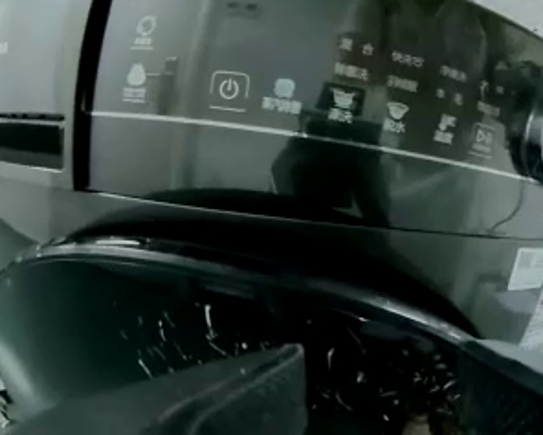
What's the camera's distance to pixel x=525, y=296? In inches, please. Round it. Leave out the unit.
6
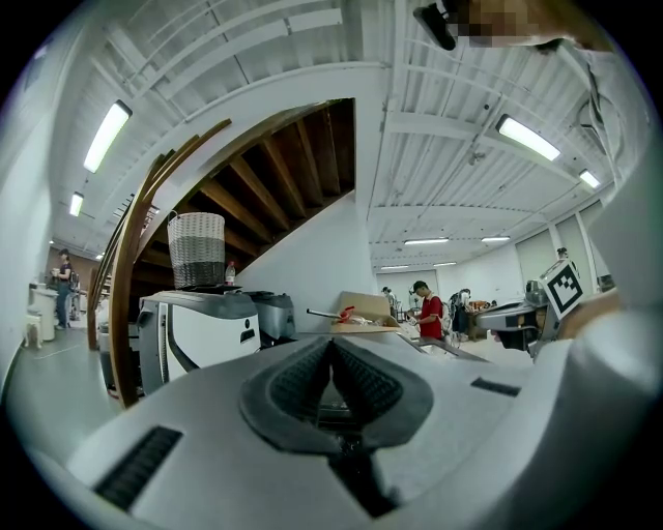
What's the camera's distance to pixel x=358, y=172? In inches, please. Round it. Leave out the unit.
63
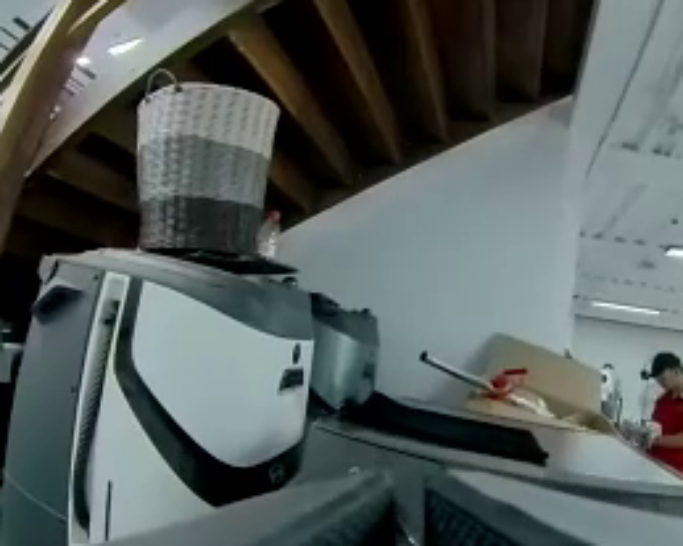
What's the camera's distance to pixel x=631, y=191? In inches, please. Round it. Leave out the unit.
113
